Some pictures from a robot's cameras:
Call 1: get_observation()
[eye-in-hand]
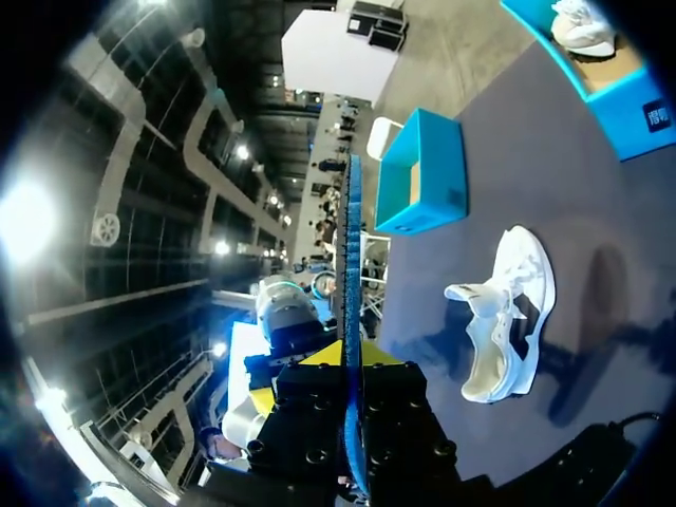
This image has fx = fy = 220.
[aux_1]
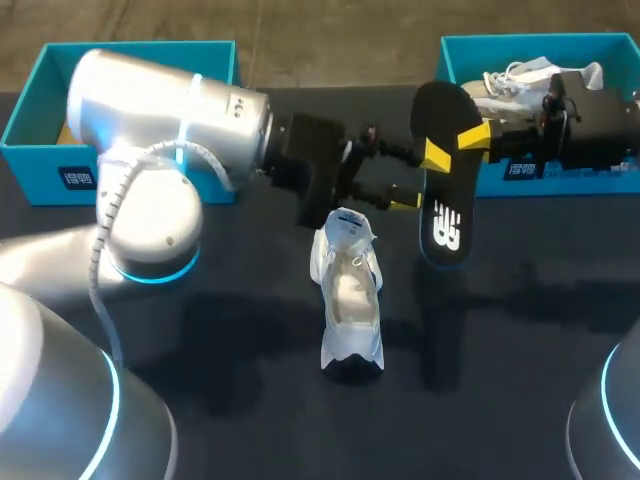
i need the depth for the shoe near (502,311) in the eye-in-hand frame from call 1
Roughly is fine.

Roughly 25 cm.

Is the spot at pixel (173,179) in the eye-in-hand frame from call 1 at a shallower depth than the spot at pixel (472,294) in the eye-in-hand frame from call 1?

nope

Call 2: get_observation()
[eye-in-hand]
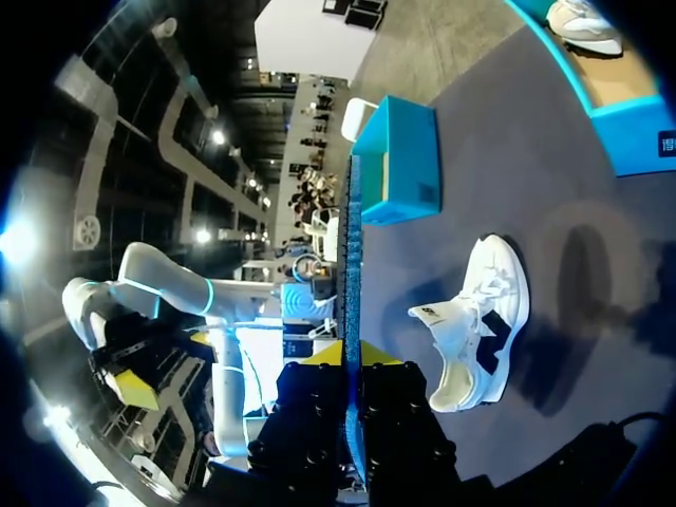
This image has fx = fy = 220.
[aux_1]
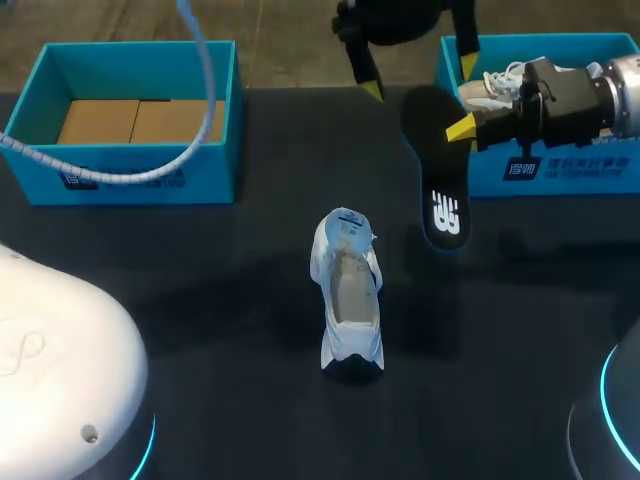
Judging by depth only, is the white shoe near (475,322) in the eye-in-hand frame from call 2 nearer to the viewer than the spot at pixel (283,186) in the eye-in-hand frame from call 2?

yep

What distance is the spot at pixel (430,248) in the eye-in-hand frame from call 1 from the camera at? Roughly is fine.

About 68 cm from the camera.

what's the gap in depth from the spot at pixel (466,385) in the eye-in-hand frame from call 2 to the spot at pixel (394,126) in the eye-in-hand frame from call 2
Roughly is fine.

Looks like 15 cm.

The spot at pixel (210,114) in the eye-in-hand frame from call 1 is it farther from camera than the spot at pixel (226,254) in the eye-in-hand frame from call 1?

nope

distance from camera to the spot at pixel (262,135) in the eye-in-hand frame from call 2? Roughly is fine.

The depth is 637 cm.

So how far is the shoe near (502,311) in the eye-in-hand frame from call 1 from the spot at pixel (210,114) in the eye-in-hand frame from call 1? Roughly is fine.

They're about 654 cm apart.

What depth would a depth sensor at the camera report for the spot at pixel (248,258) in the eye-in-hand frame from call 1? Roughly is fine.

Approximately 661 cm.

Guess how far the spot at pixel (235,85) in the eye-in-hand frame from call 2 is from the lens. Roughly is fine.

It's about 458 cm away.

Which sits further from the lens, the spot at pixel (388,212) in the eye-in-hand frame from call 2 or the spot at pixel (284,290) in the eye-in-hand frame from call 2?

It's the spot at pixel (284,290) in the eye-in-hand frame from call 2.

